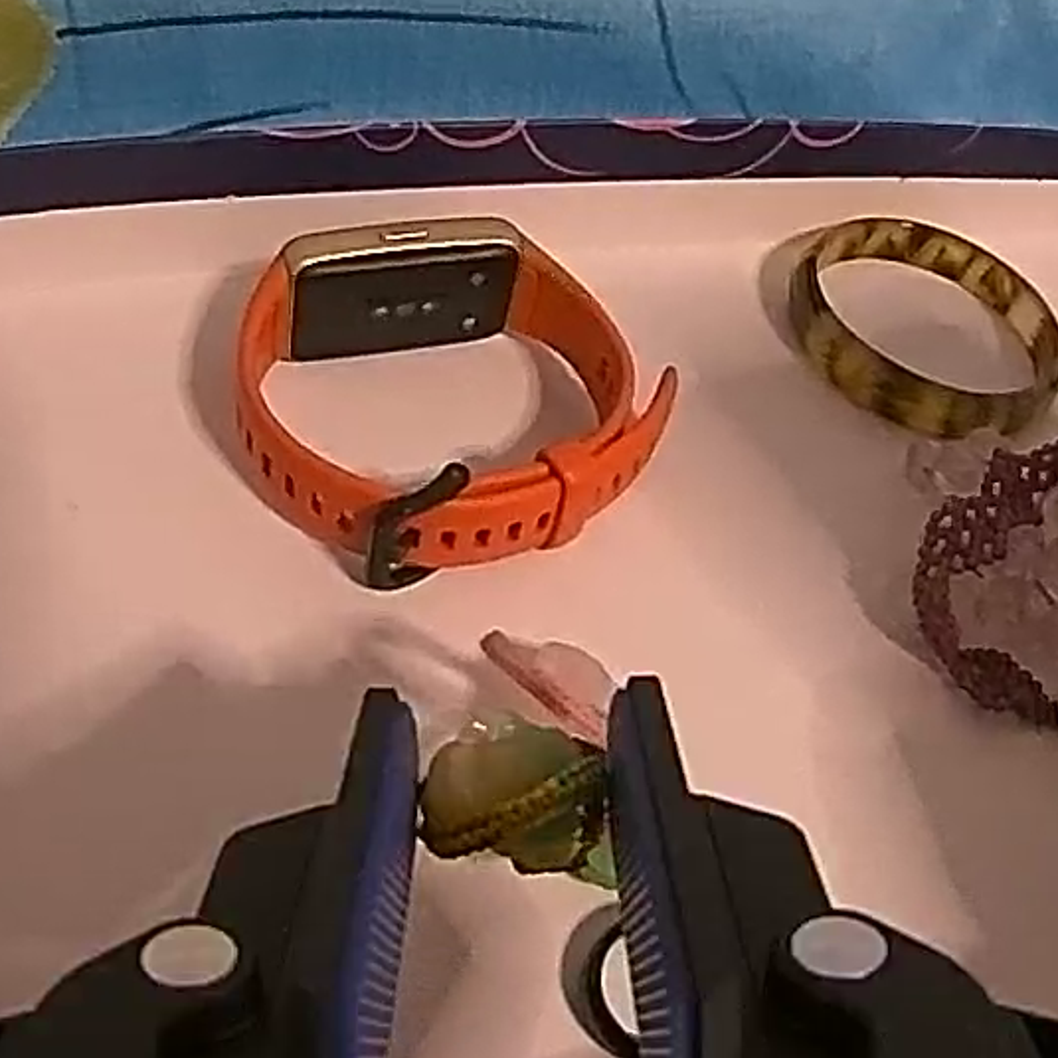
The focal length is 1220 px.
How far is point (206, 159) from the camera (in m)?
0.214
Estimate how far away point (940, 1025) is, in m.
0.069
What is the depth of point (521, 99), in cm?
29.4
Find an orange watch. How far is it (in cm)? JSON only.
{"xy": [354, 291], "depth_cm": 20.6}
